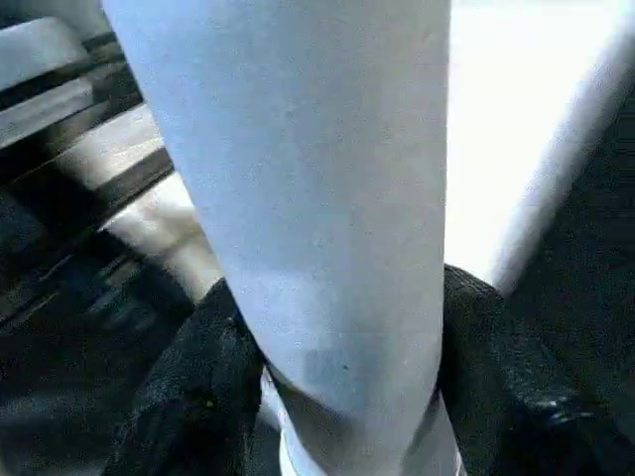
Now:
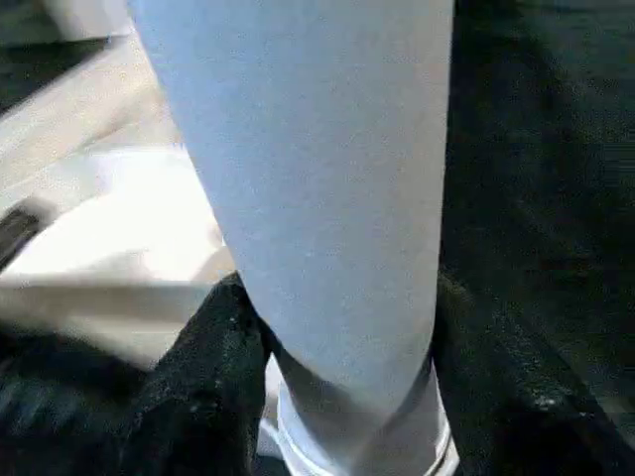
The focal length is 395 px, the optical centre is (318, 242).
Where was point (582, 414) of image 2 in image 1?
on the gripper
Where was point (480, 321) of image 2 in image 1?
on the gripper
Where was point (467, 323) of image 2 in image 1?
on the gripper
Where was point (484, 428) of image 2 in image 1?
on the gripper
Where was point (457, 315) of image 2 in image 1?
on the gripper
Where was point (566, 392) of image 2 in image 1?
on the gripper
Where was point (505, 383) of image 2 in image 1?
on the gripper
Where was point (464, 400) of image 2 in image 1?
on the gripper
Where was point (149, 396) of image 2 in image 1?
on the gripper
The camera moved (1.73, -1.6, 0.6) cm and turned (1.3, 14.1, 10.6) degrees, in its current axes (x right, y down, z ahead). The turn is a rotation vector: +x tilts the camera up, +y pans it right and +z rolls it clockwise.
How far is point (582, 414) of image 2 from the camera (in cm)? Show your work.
In image 1: it moves with the camera, so can't triangulate
Depth ≈ 5.8 cm
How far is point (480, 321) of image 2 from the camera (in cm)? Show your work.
In image 1: it moves with the camera, so can't triangulate
Depth ≈ 7.7 cm
